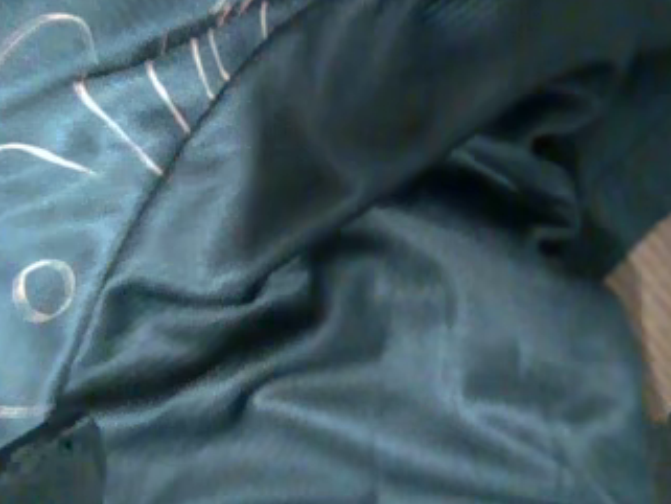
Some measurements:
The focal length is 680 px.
(1) In this image, should the gripper shift left or right to widen the gap between itself and the cloth at (210, 118)?
(A) right
(B) left
Solution: A
(2) Will moving the gripper forward by 10 cm overshoot the cloth at (210, 118) at the fingertips?
(A) Yes
(B) No
Solution: A
